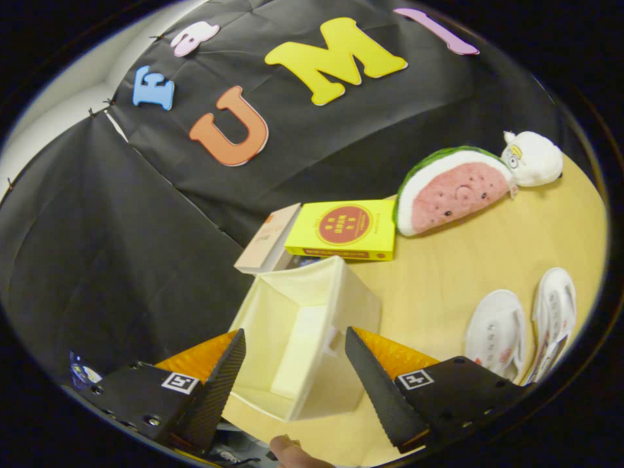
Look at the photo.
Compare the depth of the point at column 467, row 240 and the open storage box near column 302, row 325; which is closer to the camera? the point at column 467, row 240
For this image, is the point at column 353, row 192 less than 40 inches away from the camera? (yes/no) yes
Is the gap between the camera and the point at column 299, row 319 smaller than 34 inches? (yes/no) yes
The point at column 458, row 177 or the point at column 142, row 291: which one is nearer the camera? the point at column 458, row 177
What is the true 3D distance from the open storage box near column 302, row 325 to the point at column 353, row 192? roughly 21.5 inches
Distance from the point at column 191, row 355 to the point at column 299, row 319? roughly 15.4 inches
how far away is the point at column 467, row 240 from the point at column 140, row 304 roughly 48.8 inches
